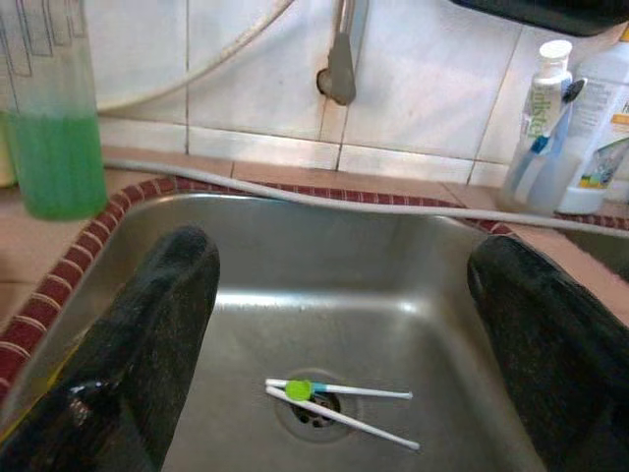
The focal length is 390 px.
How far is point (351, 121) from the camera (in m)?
0.505
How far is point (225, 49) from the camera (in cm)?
41.7
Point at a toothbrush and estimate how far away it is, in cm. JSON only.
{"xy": [271, 390], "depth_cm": 40.0}
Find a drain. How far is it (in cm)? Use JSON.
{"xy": [307, 425], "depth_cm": 38.0}
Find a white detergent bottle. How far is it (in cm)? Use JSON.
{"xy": [597, 143], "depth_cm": 47.4}
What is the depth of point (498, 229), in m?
0.452
